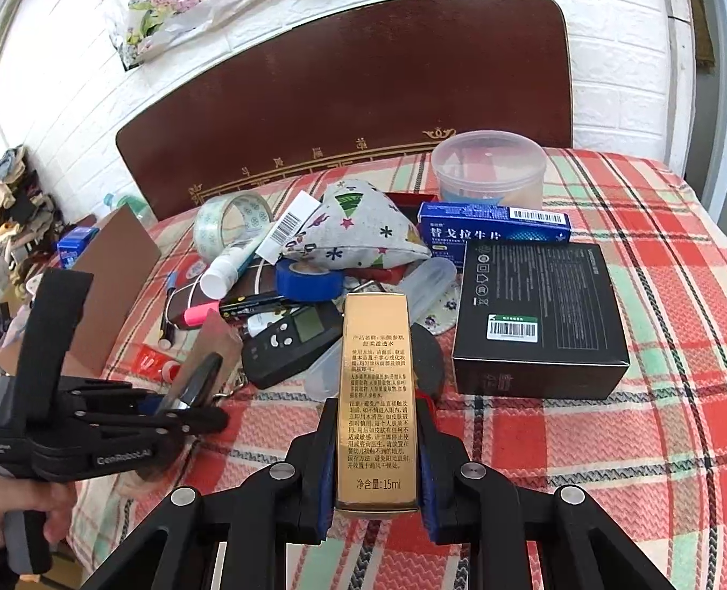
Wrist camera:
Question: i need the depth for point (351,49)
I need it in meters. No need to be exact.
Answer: Approximately 0.36 meters.

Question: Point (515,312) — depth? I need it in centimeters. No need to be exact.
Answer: It's about 17 centimeters away.

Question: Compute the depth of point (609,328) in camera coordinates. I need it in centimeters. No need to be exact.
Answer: The camera is 14 centimeters from point (609,328).

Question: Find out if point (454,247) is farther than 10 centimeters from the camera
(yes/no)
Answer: yes

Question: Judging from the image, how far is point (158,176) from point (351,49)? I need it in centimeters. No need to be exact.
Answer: It's about 48 centimeters.

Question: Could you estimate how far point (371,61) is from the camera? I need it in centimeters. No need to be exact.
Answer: Roughly 37 centimeters.

